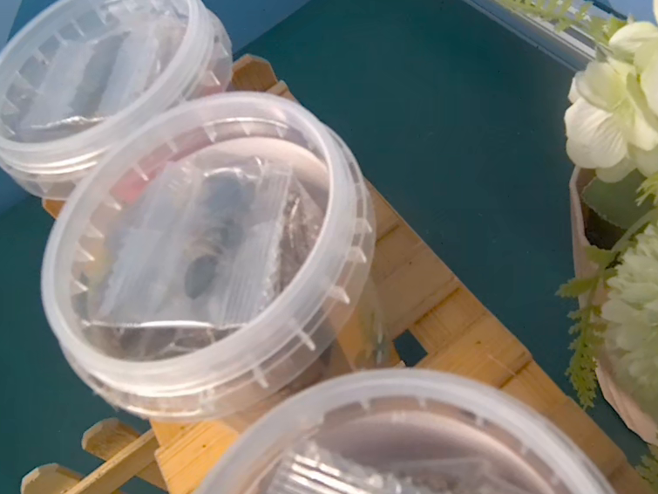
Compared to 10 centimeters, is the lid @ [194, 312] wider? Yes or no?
No
